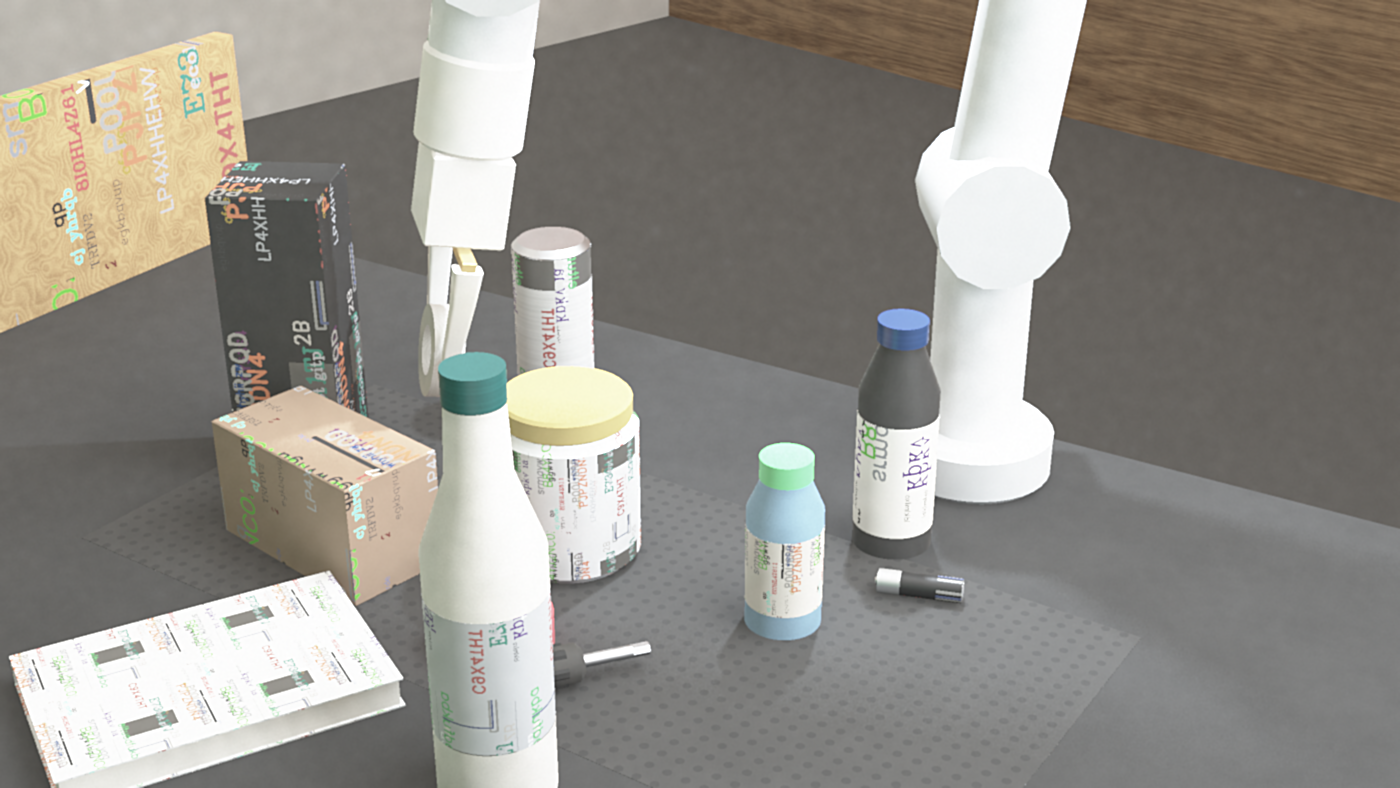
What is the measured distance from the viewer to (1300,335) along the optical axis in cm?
307.5

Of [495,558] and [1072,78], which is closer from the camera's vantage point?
[495,558]

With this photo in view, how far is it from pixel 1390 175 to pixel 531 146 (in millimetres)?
1852

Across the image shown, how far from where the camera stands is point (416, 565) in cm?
105.5

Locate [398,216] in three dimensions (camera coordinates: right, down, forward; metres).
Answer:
(-0.615, -0.362, 3.599)

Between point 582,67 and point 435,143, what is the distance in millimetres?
3617

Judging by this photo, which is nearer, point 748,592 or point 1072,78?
point 748,592

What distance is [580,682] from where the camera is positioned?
3.152ft

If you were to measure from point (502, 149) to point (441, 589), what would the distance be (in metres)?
0.34

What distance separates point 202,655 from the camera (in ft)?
3.12

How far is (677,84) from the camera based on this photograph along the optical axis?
4446mm

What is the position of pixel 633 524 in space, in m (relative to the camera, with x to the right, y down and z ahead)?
(-0.040, 0.078, 1.056)

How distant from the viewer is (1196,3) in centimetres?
386.6

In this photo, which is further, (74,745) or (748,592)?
(748,592)

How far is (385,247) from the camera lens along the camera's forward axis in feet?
11.30

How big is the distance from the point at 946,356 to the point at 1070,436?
5.474ft

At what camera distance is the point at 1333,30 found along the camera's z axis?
144.22 inches
